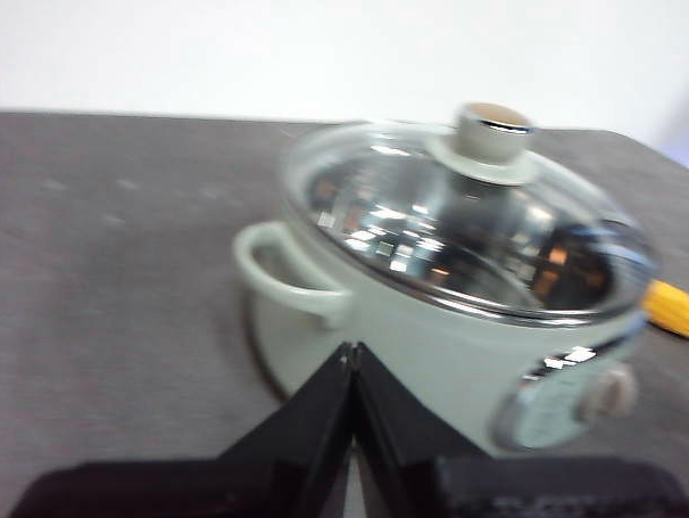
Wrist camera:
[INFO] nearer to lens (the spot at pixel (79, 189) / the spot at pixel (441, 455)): spot at pixel (441, 455)
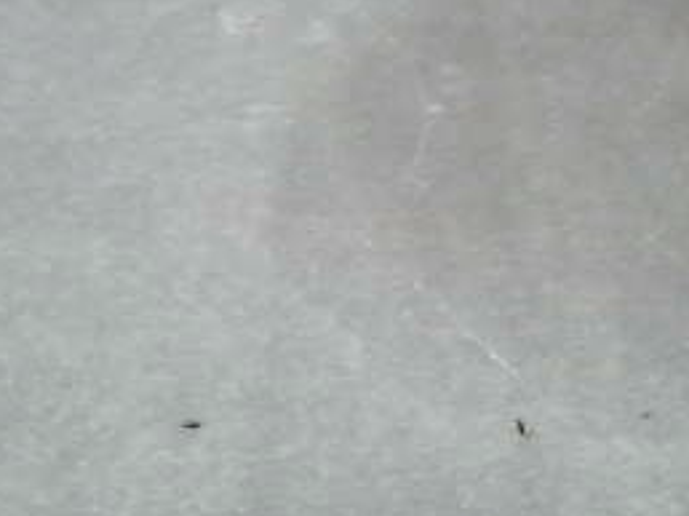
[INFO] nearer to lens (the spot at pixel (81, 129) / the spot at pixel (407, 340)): spot at pixel (407, 340)
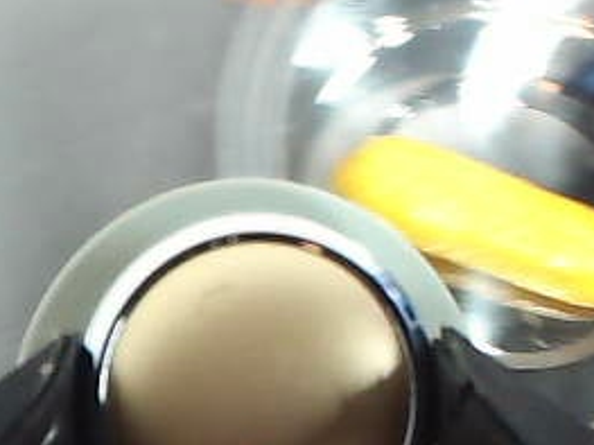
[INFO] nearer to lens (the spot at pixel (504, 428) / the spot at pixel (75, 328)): spot at pixel (504, 428)
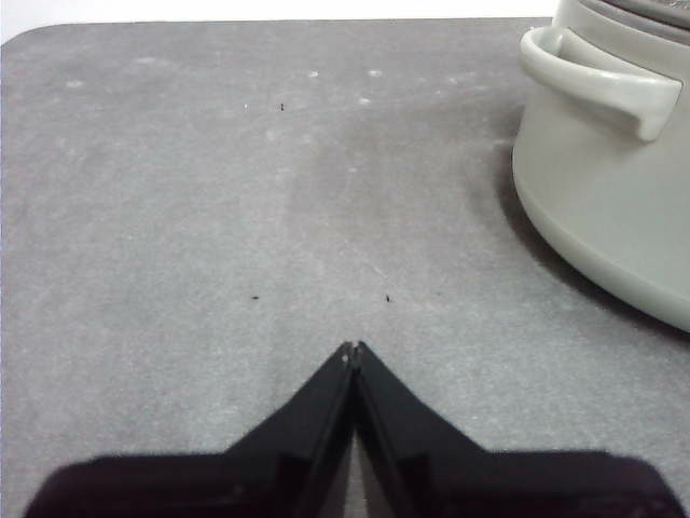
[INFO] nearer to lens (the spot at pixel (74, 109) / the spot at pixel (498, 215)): spot at pixel (498, 215)
